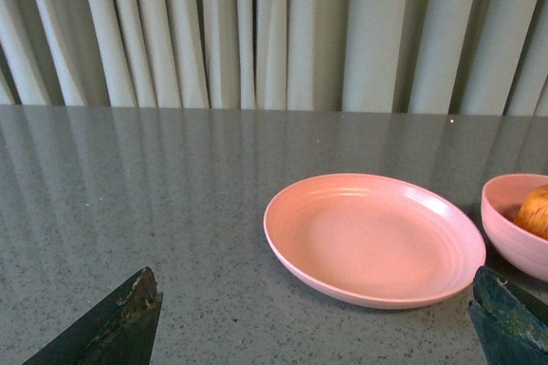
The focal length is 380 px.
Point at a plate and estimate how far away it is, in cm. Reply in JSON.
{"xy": [374, 238], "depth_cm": 36.4}
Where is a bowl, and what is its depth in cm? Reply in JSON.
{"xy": [530, 244], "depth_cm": 28.2}
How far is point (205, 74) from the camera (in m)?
0.715
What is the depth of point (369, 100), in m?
0.711
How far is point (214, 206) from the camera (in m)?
0.423
